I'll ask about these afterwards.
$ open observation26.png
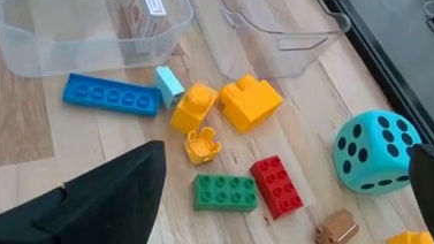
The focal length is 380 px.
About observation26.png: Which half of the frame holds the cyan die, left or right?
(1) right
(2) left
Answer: 1
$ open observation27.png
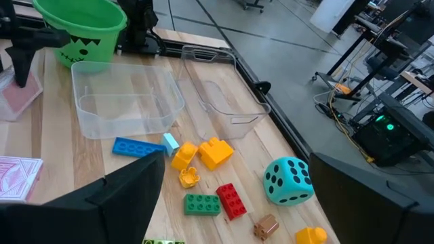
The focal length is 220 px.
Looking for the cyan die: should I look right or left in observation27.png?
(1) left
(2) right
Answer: 2
